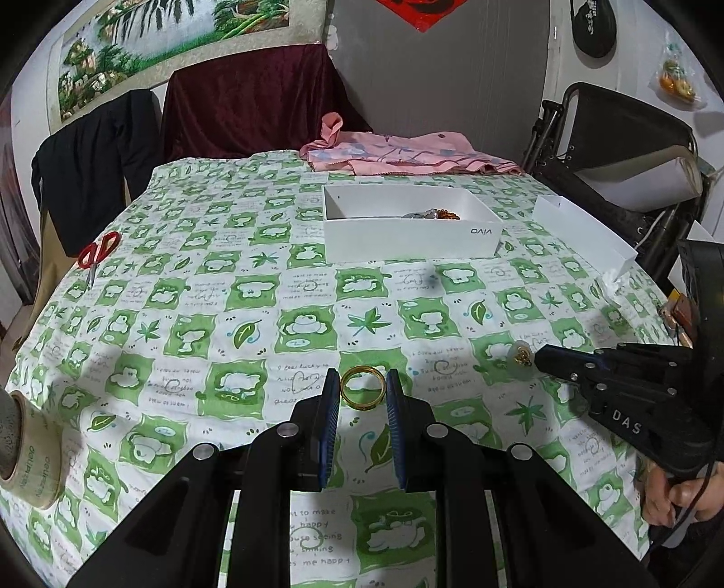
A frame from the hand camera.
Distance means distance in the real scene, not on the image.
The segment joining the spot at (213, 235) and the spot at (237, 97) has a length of 46.1 cm.
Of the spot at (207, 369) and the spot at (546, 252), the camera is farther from the spot at (546, 252).
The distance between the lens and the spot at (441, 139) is 71.3 cm.
